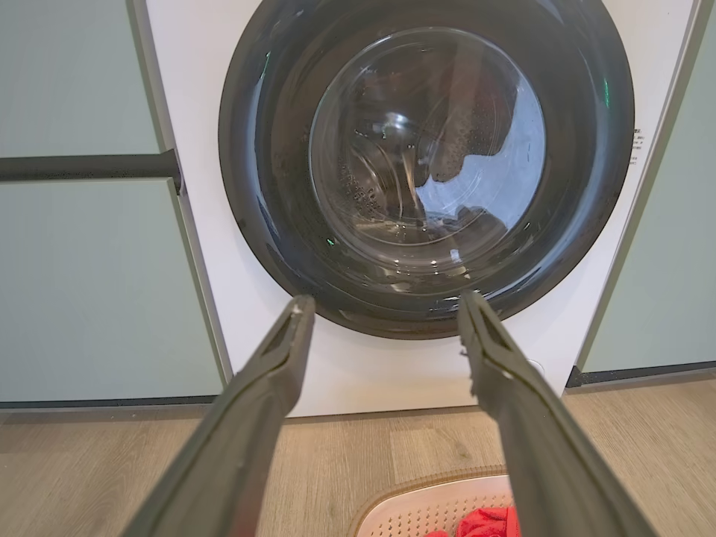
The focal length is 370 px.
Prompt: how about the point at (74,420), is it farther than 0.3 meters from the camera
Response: Yes.

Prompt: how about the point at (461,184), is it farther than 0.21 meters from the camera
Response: Yes.

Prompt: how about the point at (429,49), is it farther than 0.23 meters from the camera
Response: Yes.

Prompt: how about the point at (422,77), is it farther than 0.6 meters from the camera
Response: No.

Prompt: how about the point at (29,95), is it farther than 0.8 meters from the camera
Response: No.

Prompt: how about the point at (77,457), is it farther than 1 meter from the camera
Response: No.

